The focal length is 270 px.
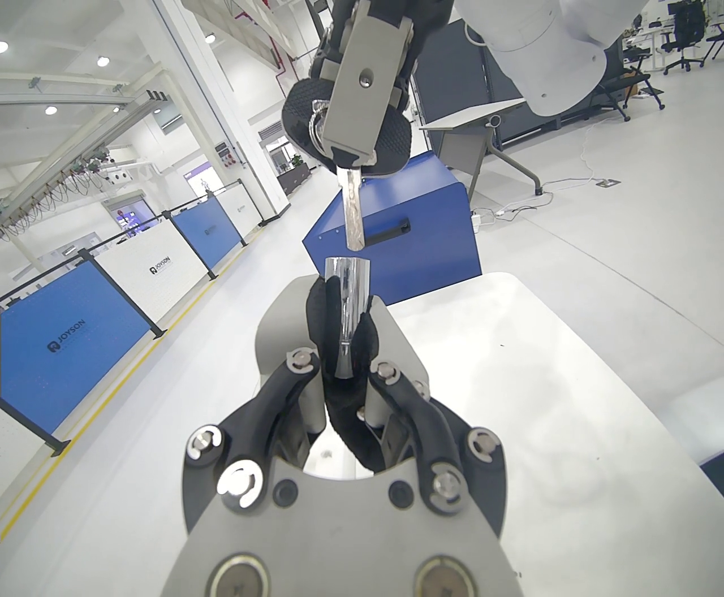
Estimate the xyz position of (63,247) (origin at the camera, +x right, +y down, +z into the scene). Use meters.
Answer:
(-5.067, -1.005, 4.513)

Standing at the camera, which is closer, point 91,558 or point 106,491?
point 91,558

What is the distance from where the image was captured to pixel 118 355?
2.67 meters

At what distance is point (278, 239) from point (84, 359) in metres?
2.94

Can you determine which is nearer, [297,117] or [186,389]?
[297,117]

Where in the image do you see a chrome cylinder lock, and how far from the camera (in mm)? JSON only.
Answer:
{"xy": [345, 281], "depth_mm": 113}

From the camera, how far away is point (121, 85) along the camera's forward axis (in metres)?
4.24

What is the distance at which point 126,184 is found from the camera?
5.58 metres

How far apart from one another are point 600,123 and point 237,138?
5.69 metres

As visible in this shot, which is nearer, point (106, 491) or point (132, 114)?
point (106, 491)

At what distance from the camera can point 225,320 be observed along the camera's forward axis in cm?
264.7

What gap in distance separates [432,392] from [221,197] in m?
5.62

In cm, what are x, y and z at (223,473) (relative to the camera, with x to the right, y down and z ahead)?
(-3.0, 4.2, 6.5)

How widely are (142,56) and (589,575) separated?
6944 mm

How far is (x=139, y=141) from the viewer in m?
5.50

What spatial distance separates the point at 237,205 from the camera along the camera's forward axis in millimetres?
5387

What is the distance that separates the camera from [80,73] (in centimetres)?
372.1

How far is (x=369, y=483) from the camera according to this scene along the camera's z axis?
0.06 m

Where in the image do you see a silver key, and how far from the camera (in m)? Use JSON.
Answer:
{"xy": [354, 216], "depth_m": 0.123}
